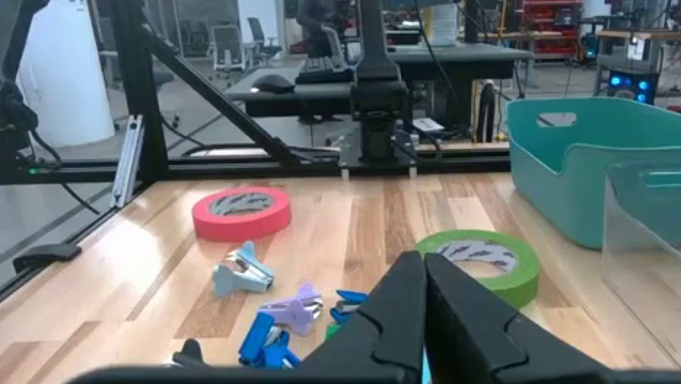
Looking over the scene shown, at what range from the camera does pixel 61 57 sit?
282.6cm

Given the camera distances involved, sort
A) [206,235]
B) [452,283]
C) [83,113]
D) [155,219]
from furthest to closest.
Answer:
[83,113] > [155,219] > [206,235] > [452,283]

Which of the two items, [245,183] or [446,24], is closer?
[245,183]

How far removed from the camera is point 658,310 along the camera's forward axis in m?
0.382

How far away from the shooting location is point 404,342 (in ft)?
0.214

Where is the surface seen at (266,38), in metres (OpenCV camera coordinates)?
(-0.654, -1.361, 4.294)

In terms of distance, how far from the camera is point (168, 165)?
2.581 feet

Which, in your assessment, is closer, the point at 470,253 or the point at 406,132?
the point at 470,253

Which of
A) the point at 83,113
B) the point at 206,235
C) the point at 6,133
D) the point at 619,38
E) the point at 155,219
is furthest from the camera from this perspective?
the point at 619,38

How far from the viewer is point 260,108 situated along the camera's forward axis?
45.43 inches

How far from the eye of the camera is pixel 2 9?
0.704m

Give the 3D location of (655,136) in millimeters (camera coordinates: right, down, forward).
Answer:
(398, -70, 573)

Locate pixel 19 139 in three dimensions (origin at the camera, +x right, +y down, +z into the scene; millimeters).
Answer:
(-475, -78, 739)

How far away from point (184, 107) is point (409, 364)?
103.0 centimetres

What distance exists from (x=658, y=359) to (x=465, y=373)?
34.9 cm

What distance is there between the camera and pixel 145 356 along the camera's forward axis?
376 millimetres

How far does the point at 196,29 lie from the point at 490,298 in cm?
466.3

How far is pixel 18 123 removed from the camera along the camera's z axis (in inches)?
28.78

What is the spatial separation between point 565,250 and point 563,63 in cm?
491.4

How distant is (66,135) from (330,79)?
2.427 m

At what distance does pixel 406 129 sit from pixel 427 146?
0.049 m

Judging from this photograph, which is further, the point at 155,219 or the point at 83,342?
the point at 155,219

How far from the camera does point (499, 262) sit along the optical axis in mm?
443
